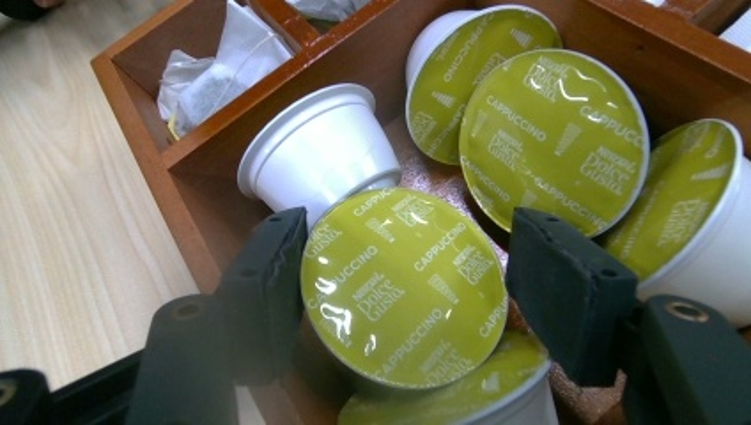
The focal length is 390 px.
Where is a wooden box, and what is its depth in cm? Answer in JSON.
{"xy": [140, 133], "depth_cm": 12.0}
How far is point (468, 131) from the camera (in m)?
0.12
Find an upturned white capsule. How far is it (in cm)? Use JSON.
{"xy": [316, 160], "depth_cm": 10.8}
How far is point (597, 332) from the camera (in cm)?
6.5
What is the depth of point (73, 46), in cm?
23.7
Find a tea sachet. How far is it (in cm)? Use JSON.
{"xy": [216, 68], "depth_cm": 14.6}
